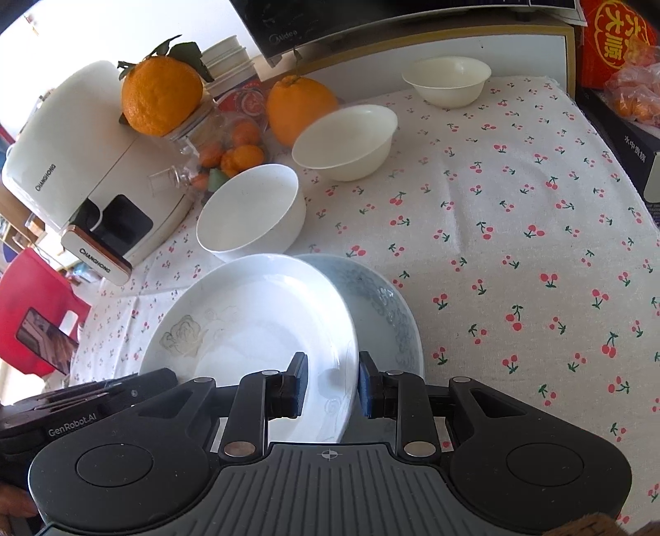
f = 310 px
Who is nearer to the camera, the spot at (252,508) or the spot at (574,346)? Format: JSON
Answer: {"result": "spot at (252,508)"}
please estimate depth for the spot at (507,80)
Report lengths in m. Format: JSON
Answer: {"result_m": 0.311}
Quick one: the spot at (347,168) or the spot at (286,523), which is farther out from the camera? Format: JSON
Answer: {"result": "spot at (347,168)"}
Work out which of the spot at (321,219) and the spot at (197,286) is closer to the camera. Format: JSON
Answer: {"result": "spot at (197,286)"}
